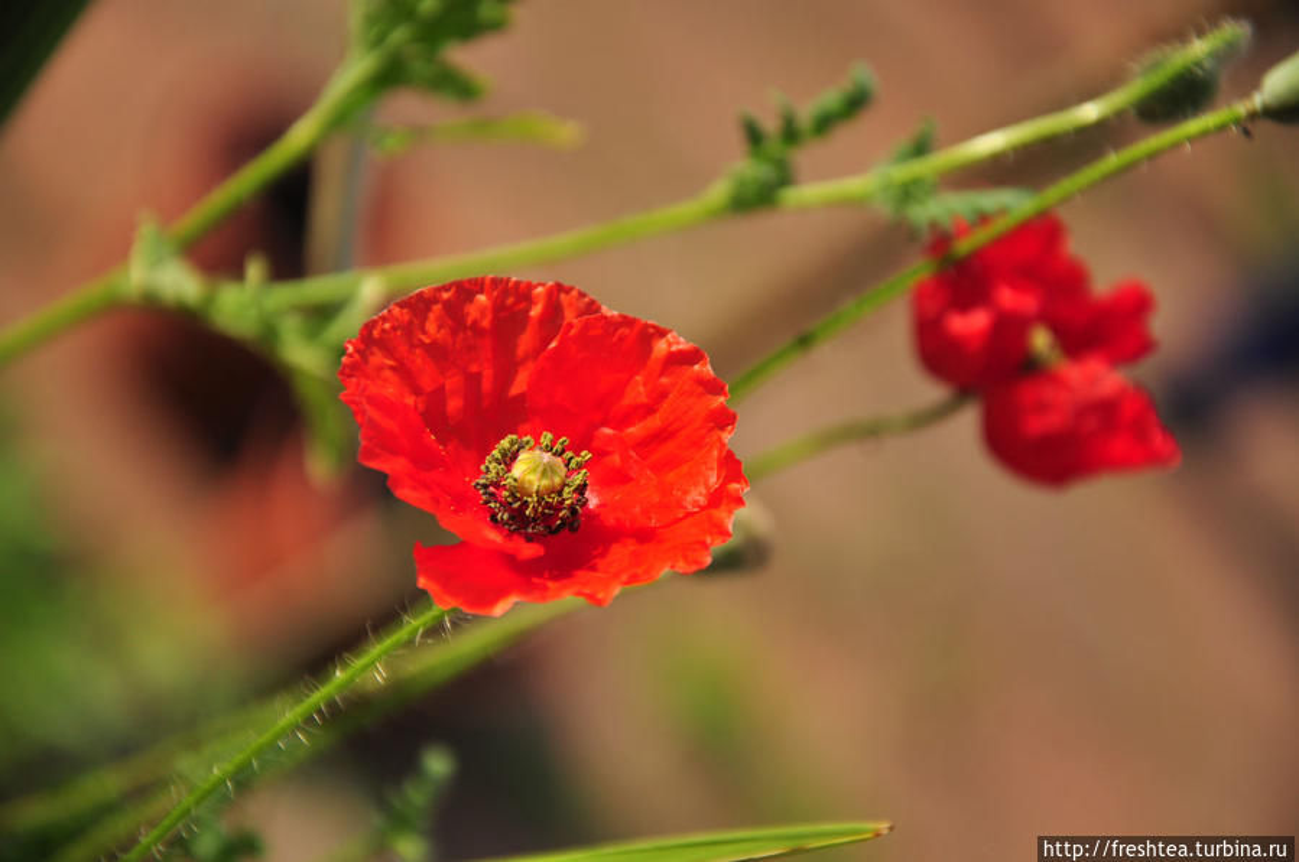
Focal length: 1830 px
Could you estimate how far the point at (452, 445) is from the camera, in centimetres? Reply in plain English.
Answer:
From where the picture was taken, the point at (452, 445) is about 22.5 cm away.
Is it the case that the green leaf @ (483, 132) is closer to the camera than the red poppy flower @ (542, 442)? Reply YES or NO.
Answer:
NO
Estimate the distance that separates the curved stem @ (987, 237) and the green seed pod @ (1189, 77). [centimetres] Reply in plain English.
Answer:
The actual distance between the curved stem @ (987, 237) and the green seed pod @ (1189, 77) is close to 3.5 cm.
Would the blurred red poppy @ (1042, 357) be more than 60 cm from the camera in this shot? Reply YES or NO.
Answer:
NO
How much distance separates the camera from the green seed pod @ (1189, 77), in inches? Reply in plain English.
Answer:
The green seed pod @ (1189, 77) is at a depth of 9.3 in.
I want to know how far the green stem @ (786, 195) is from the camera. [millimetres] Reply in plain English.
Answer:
In camera coordinates, the green stem @ (786, 195) has a depth of 261 mm.
